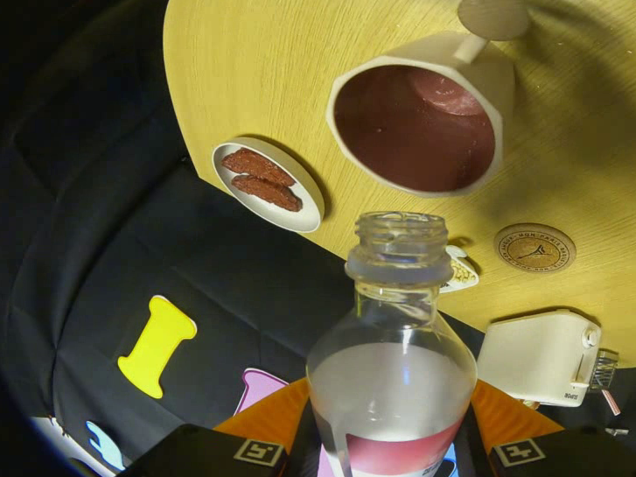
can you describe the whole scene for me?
a gripper with orange and black fingers is holding a clear bottle near a light wooden table, seen at a tilt. on the table are a white cup with a dark pink inside, a small oval dish with reddish-brown pieces, a round brown disc and a cream-coloured appliance-like object. off to the side there's black fabric with a few colourful flat shapes on it, including a yellow one.

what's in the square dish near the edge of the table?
the dish is actually oval, and it has two reddish-brown pieces that look like food in it.

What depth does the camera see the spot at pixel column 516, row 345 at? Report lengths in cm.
33.4 centimetres

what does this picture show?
a robot-style gripper holding a clear bottle beside a wooden table with a cup, a small dish and a few other items on it.

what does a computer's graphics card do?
it handles the work of drawing images and video so they can be shown on the screen.

